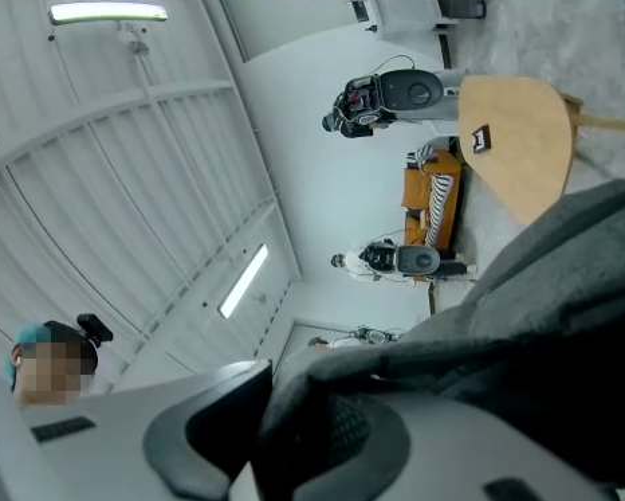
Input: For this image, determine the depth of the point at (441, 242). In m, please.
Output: 2.399
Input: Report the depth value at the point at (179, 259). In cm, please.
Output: 174.5
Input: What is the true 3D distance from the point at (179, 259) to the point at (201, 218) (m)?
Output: 0.539
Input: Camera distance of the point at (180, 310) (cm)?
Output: 162.8
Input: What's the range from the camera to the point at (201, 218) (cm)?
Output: 202.2
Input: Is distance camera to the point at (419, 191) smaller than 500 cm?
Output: Yes.
